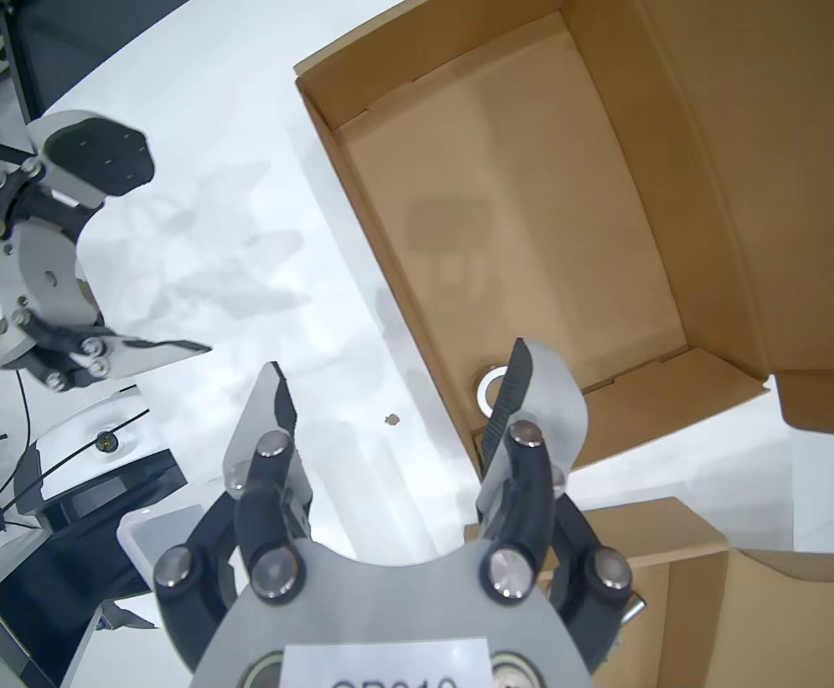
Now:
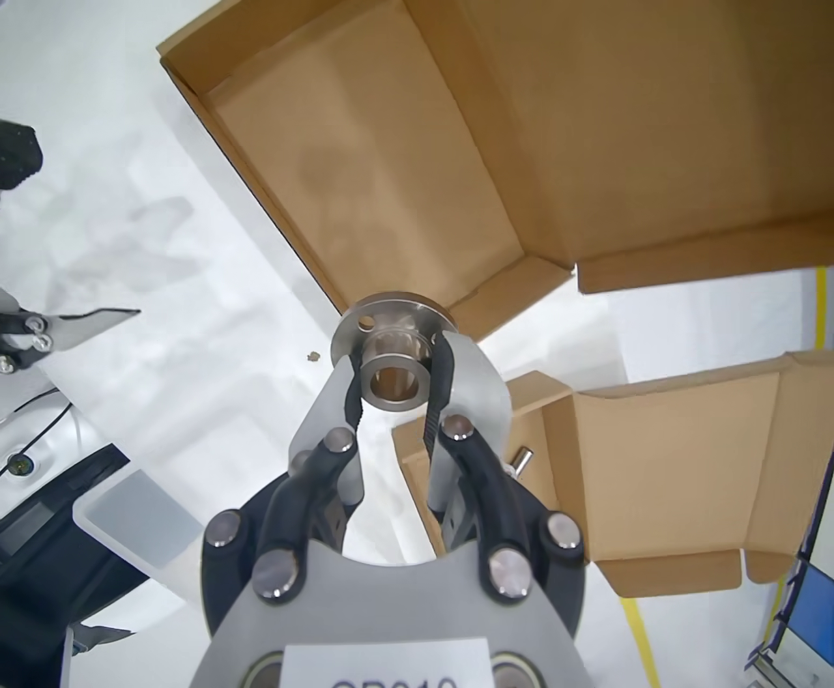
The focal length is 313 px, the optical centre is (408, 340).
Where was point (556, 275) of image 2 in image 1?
[740, 384]
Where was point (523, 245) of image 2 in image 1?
[688, 334]
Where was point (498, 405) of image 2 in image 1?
moved
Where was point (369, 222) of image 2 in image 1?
[488, 279]
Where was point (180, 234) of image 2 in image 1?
[286, 265]
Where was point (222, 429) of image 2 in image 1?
hidden
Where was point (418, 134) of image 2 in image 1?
[566, 183]
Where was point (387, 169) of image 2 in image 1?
[521, 220]
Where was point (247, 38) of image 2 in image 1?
[391, 66]
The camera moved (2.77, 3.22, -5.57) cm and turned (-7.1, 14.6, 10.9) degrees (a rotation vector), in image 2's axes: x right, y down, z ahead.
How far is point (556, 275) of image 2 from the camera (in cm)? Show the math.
In image 1: (740, 384)
Lens distortion: too large to triangulate
Depth ≈ 31.9 cm
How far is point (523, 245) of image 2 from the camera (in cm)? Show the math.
In image 1: (688, 334)
Lens distortion: too large to triangulate
Depth ≈ 36.5 cm
